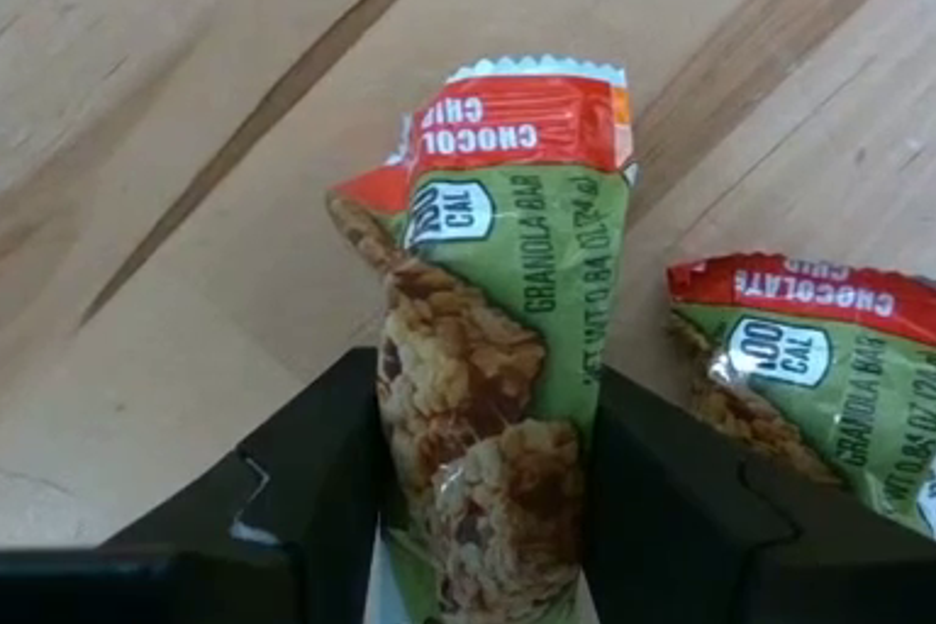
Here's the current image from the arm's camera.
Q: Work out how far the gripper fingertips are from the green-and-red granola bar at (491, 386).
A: Around 1.1 in.
